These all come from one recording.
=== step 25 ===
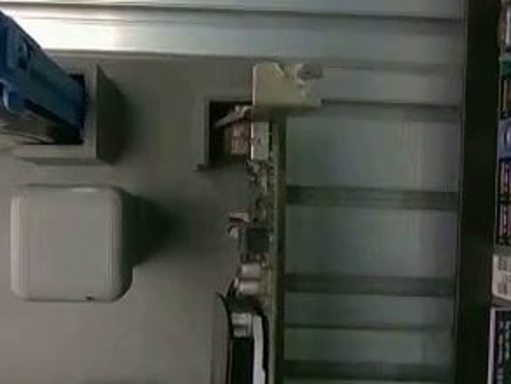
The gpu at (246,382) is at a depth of 23.3 centimetres.
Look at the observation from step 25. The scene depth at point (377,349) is 31.7 centimetres.
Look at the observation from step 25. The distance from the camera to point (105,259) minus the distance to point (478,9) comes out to -13.8 centimetres.
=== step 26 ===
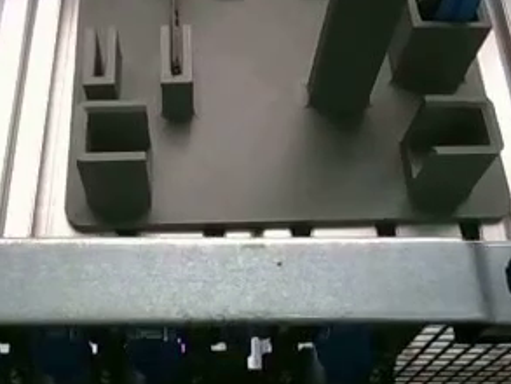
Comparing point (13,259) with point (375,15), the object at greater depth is point (375,15).
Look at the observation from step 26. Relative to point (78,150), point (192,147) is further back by 4.9 centimetres.
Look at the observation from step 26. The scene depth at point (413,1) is 33.7 centimetres.
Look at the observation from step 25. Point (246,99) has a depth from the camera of 27.1 centimetres.
